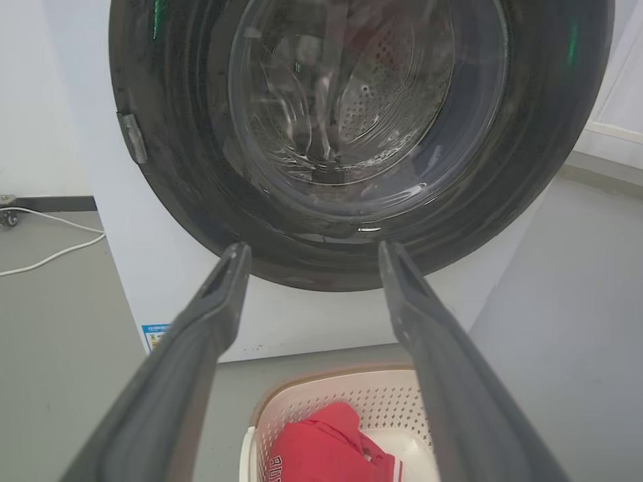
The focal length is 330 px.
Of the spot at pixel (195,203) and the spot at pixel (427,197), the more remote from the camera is the spot at pixel (427,197).
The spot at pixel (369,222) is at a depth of 45 centimeters.
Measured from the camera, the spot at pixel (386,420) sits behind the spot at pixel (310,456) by 12 centimeters.
